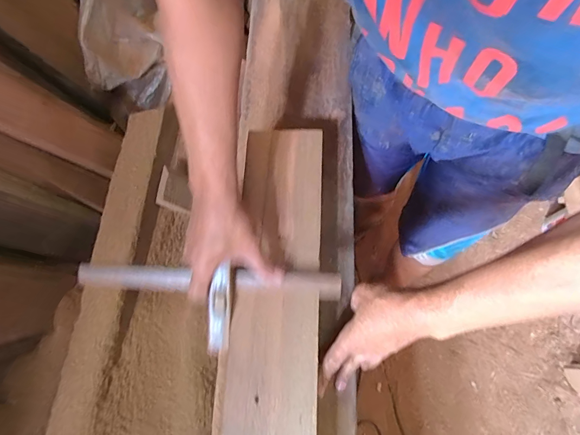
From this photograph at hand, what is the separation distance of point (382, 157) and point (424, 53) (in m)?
0.338

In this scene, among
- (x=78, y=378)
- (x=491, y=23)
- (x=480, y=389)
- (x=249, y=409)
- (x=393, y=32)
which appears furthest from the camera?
(x=480, y=389)

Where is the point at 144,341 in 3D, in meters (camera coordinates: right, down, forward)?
(-0.284, 0.242, 0.675)

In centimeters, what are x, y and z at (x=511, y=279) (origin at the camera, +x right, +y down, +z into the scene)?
(20.4, 5.7, 31.8)

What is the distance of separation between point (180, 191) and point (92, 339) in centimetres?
34.3

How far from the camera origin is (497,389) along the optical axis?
1116 mm

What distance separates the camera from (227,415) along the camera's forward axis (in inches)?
16.23

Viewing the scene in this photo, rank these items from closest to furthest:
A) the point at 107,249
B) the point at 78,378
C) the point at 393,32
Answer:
the point at 393,32 → the point at 78,378 → the point at 107,249

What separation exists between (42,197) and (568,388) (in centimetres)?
160.7

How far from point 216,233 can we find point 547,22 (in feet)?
1.132

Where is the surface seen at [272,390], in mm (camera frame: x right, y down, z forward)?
(-21, 210, 419)

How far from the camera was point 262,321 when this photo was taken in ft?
1.454

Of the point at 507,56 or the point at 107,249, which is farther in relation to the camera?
the point at 107,249

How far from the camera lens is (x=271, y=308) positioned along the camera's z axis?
44.7 cm

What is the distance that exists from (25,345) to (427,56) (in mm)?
938

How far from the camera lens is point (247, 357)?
43.3 cm

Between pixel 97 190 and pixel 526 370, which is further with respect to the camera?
pixel 526 370

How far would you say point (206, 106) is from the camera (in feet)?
1.223

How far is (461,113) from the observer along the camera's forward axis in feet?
1.268

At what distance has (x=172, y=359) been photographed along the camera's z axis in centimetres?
67.1

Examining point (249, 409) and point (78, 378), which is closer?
point (249, 409)

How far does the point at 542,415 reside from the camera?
1.083 metres

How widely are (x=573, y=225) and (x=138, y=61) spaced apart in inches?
42.08
